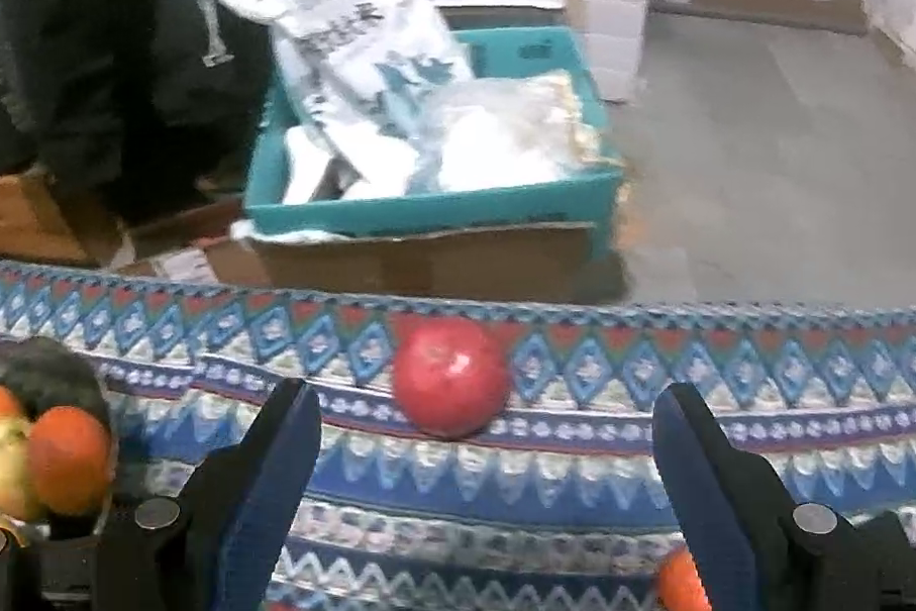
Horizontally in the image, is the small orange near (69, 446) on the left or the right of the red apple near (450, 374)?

left

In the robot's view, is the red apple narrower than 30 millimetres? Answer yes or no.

no

